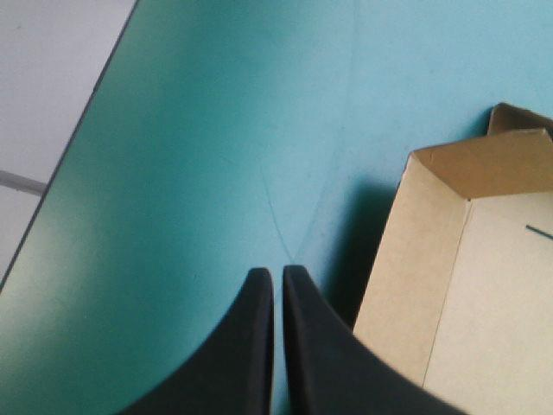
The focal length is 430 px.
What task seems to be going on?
The gripper seems to be working near an open box, perhaps to reach something in it, though the exact task isn't clear.
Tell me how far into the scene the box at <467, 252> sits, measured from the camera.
about 37.2 cm
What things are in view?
An open cardboard box, a teal surface, a pale floor and two dark gripper fingers are in view.
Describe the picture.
Two dark gripper fingers point over a teal surface, with an open cardboard box on the right and a pale floor at the upper left.
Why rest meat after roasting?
Resting helps the meat hold on to more of its juices when it is cut.
